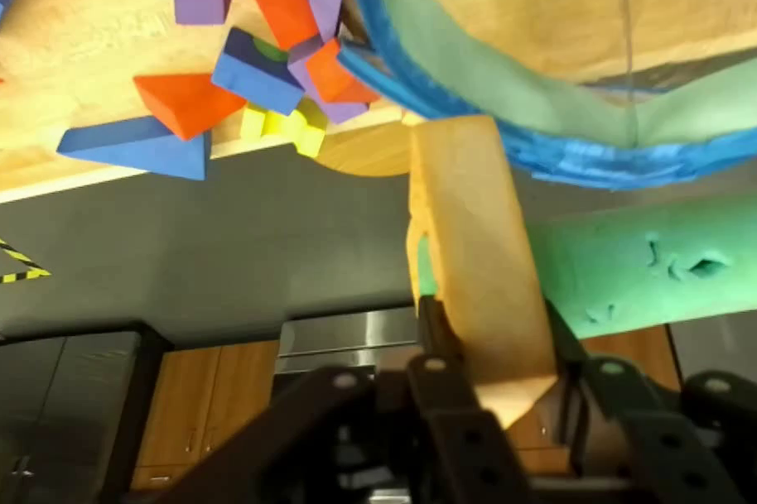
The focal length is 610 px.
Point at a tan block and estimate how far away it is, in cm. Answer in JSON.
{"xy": [476, 223], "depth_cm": 16.2}
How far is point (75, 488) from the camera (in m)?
2.487
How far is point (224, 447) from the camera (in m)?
0.099
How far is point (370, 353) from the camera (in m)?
2.543
